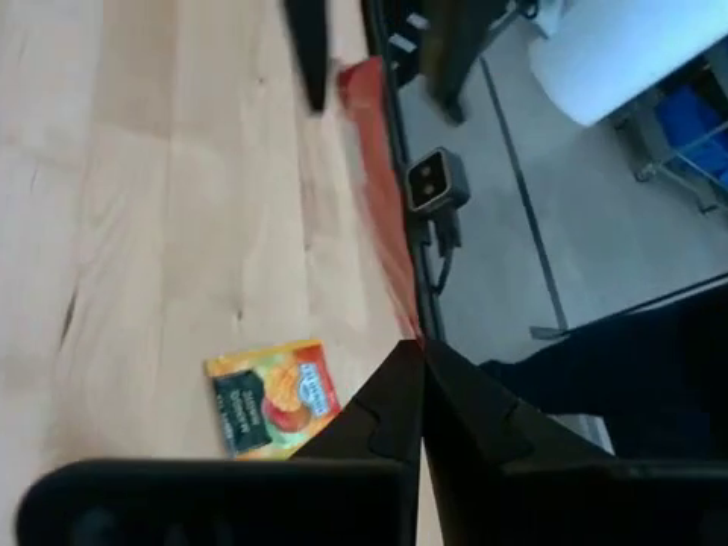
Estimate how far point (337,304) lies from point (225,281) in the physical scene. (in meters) About 0.083 meters.
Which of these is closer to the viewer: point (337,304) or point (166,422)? Point (166,422).
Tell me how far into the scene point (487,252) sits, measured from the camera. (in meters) About 2.010 meters.
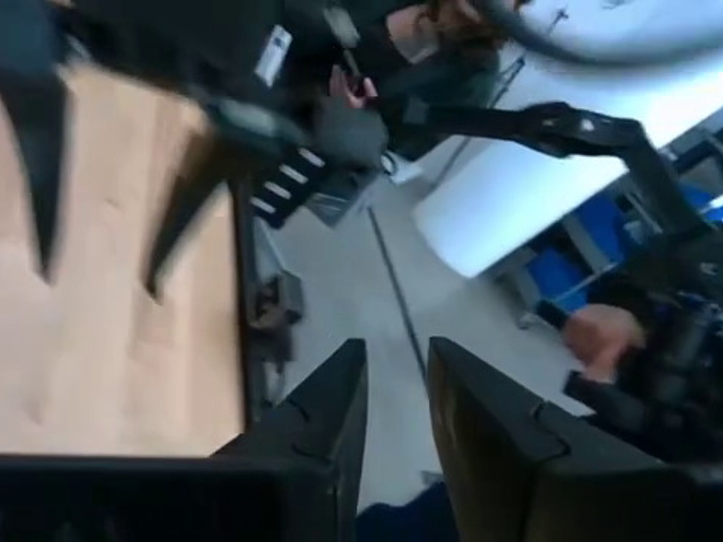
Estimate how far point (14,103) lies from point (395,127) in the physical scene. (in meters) About 0.733 meters.
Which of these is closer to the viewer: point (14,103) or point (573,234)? Point (14,103).
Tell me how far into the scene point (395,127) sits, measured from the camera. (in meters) About 0.835 meters.
